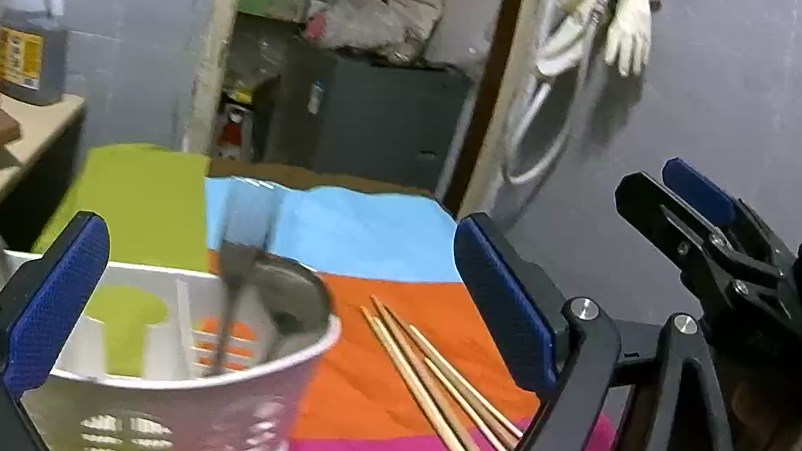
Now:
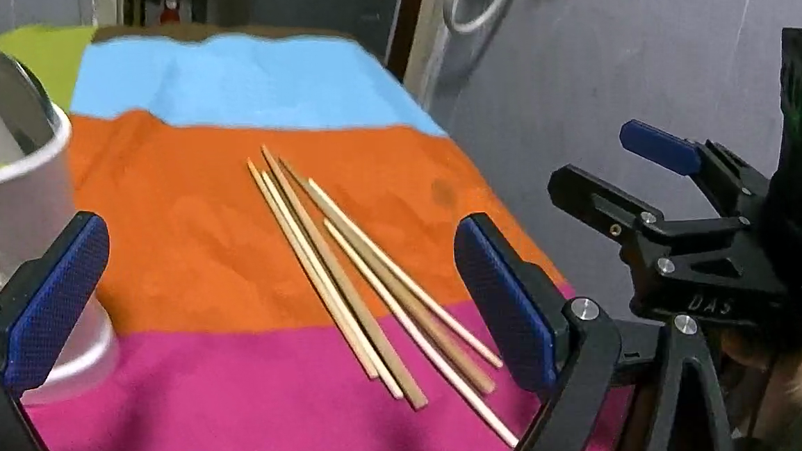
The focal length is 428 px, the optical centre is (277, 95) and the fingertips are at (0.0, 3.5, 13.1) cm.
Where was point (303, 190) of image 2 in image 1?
[406, 332]
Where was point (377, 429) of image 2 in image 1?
out of view
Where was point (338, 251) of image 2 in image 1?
[437, 381]
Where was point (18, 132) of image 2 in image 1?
[280, 312]
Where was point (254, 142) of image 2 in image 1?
[363, 290]
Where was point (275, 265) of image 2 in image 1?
[391, 390]
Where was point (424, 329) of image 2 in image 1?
[500, 438]
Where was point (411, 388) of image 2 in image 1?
out of view
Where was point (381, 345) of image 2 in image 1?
[470, 448]
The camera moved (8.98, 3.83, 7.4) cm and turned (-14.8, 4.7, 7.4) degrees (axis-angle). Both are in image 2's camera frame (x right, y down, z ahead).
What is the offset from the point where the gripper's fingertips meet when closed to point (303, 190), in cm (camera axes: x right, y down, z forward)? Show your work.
Same point in image 1: (406, 332)
Lens distortion: too large to triangulate
Depth by eye ~ 30.9 cm
Right of the camera = (x - centre x) * depth / focal length = (303 - 277) * 30.9 / 428 = 1.9 cm
Down from the camera = (y - centre y) * depth / focal length = (190 - 95) * 30.9 / 428 = 6.9 cm
From the fingertips = (right, down, depth) - fingertips = (1.9, 6.9, 30.9) - (0.0, 3.5, 13.1) = (1.9, 3.4, 17.8) cm
Between the fingers? no
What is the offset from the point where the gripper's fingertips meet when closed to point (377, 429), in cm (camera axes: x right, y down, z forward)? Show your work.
Same point in image 1: out of view, so can't triangulate
Depth by eye ~ 15.1 cm
Right of the camera ~ 4.7 cm
Down from the camera ~ 15.7 cm
From the fingertips = (right, down, depth) - fingertips = (4.7, 15.7, 15.1) - (0.0, 3.5, 13.1) = (4.7, 12.2, 2.0) cm
Between the fingers? no
